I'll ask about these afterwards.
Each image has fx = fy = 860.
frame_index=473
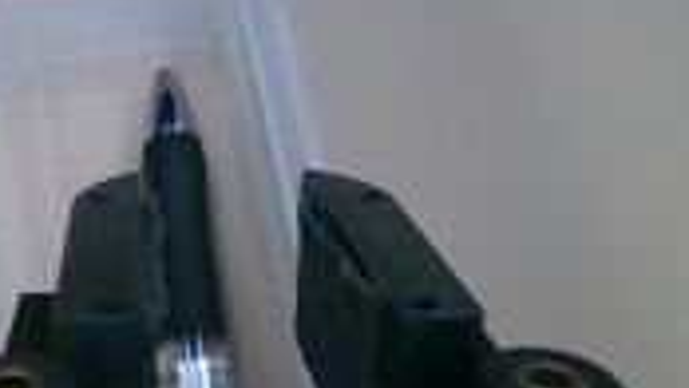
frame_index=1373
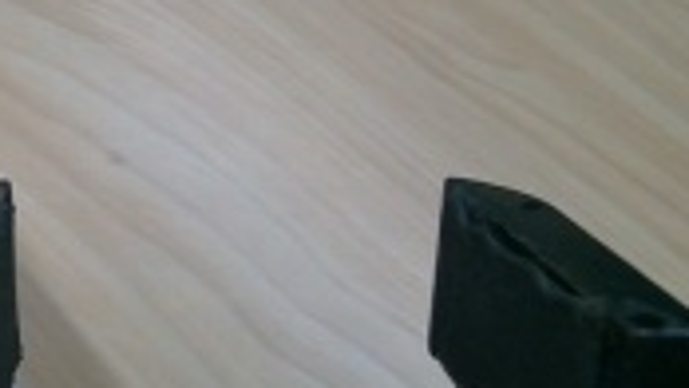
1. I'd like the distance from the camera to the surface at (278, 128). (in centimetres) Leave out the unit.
25.7
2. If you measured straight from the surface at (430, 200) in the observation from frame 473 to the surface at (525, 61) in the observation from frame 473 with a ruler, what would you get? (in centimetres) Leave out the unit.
3.8
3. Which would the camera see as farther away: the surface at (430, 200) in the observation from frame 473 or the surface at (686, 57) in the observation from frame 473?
surface at (686, 57) in the observation from frame 473
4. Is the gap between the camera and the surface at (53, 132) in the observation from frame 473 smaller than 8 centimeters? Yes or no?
no
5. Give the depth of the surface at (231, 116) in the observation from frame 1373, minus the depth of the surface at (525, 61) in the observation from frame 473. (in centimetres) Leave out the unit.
7.2
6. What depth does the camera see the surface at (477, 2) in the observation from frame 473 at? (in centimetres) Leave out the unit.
18.8
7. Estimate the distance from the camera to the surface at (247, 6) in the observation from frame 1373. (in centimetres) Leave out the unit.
28.0
